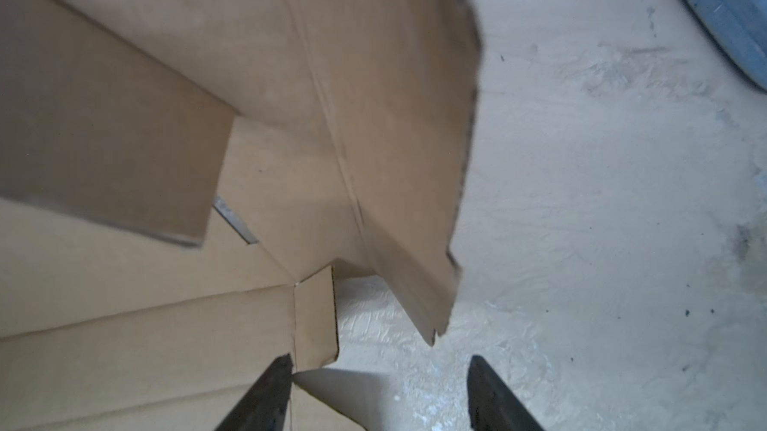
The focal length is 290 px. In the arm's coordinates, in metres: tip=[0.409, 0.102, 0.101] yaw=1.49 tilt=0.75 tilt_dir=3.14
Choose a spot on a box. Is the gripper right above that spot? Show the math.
Box: at (264, 87)
Spot straight below the gripper: (384, 343)
Error right in the image ~ -0.027 m
Error up in the image ~ 0.075 m
Image right, in the arm's axes = (cos(yaw), sin(yaw)) = (cos(1.49), sin(1.49)) = (0.081, 0.997)
Image up, in the arm's axes = (-sin(yaw), cos(yaw)) = (-0.997, 0.081)
Move = error right * image right + error up * image up = -0.027 * (0.081, 0.997) + 0.075 * (-0.997, 0.081) = (-0.077, -0.021) m
New position = tip + move = (0.409, 0.102) + (-0.077, -0.021) = (0.332, 0.081) m
Distance to move = sqrt((-0.077)**2 + (-0.021)**2) = 0.080 m
Lined up (within 0.02 m)? 0.080 >= 0.02, so no
